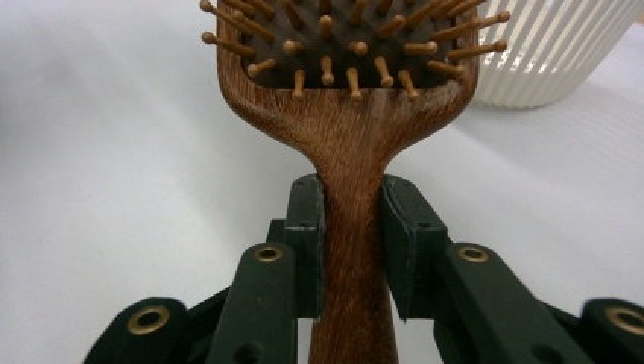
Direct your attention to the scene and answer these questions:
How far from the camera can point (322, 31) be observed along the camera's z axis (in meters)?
0.079

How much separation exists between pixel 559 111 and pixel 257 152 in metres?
0.203

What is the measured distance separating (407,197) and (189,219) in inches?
5.00

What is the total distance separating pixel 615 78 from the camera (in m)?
0.244

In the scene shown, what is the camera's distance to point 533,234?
16.5 centimetres

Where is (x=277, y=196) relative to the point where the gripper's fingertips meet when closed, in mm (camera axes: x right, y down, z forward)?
(-33, 1, 67)

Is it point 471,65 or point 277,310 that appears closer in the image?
point 277,310

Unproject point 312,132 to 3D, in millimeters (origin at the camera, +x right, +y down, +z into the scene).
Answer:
(-2, -13, 85)

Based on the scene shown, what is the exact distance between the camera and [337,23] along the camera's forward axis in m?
0.082

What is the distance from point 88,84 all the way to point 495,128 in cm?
28.8

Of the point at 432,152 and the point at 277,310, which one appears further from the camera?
the point at 432,152

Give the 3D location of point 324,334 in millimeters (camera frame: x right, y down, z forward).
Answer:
(1, 37, 79)

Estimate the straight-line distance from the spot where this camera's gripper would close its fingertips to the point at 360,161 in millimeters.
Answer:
28

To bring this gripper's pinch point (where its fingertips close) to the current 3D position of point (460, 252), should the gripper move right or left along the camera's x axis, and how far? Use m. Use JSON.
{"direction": "right", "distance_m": 0.019}

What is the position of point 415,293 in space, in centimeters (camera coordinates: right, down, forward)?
(2.0, 2.4, 7.1)

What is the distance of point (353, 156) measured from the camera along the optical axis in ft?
0.285

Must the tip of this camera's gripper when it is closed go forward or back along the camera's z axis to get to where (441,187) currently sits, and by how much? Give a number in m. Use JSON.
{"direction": "forward", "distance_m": 0.071}

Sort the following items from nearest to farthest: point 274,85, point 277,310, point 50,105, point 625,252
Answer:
point 277,310, point 274,85, point 625,252, point 50,105

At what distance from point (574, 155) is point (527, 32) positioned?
0.079 m

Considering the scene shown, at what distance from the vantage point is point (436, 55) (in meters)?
0.084

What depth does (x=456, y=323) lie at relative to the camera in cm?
6.1

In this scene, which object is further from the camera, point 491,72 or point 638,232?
point 491,72

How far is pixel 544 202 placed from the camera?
0.578 ft

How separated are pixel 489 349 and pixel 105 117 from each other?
249 mm

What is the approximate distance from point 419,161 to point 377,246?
12.2 cm

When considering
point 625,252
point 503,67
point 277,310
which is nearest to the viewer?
point 277,310

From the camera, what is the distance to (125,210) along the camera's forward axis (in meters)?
0.174
